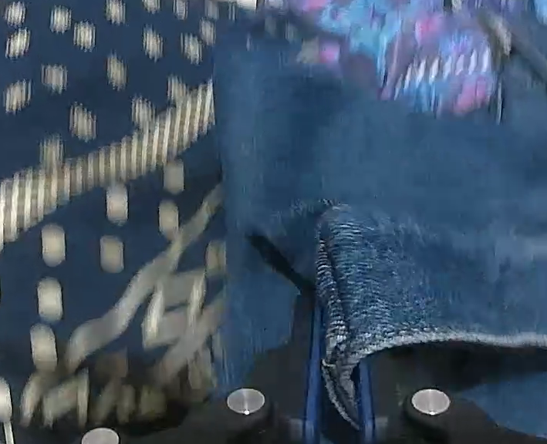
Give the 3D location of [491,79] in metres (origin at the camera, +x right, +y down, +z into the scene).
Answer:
(0.138, -0.091, 0.270)

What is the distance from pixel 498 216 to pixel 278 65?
96 mm

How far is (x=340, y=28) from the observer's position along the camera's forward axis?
0.350 metres

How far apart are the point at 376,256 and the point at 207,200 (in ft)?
0.199

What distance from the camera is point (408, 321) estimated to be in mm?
100

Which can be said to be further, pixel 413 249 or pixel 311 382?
pixel 413 249

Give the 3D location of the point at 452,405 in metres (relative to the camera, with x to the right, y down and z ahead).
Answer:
(0.030, 0.032, 0.073)

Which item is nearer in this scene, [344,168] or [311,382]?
[311,382]

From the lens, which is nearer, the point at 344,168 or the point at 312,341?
the point at 312,341

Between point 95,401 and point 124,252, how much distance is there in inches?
1.70

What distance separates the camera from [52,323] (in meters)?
0.113

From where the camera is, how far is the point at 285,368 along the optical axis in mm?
88

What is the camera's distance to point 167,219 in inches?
5.65

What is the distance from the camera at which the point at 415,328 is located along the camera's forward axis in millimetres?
98

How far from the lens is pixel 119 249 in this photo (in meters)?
0.132

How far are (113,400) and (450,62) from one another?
28.8 cm

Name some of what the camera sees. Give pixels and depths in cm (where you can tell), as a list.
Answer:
- dark blue patterned cloth (69,195)
- blue denim garment (532,186): 16.5 cm

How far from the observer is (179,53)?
18.5 centimetres
